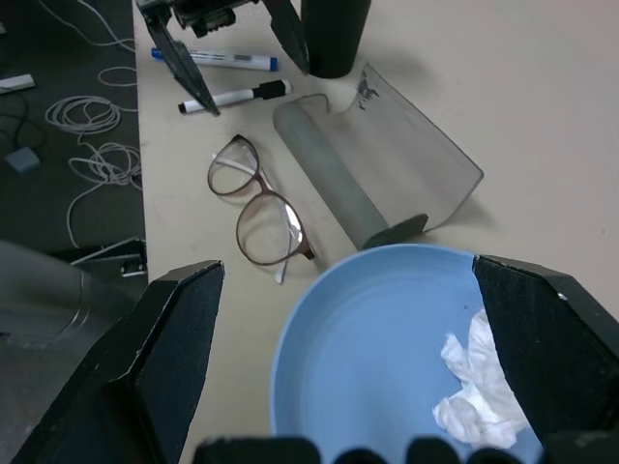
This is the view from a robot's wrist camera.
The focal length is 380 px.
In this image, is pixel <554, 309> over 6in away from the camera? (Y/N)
N.
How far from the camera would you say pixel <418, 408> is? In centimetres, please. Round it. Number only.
20
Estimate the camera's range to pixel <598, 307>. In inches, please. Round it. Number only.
3
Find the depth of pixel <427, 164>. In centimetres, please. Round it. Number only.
30
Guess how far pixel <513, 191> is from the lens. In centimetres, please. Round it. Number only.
32
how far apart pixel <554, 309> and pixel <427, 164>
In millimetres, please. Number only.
247
